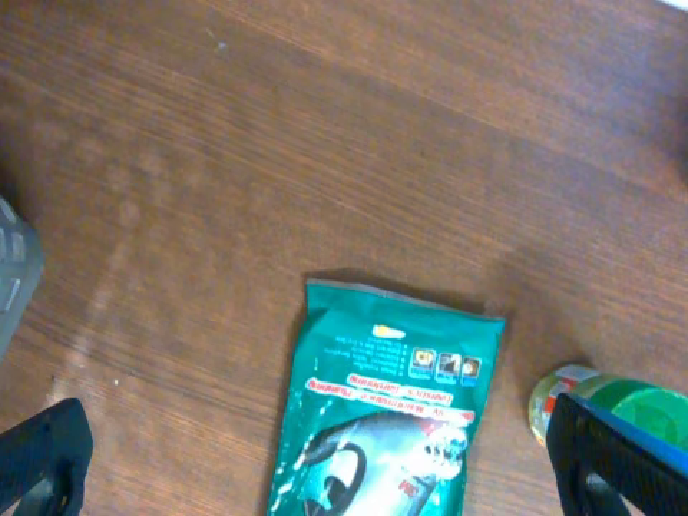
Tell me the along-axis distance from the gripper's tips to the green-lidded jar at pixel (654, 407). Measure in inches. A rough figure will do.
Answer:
5in
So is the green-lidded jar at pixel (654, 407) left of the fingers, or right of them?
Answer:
Right
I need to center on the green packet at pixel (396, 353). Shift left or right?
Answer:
Right
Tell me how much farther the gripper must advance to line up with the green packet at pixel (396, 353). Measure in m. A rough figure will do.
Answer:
0.18m
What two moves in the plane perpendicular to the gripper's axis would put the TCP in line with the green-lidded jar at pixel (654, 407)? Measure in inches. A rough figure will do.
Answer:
7in to the right, 5in down
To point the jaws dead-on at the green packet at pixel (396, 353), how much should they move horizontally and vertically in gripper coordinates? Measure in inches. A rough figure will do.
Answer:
2in to the right, 5in down
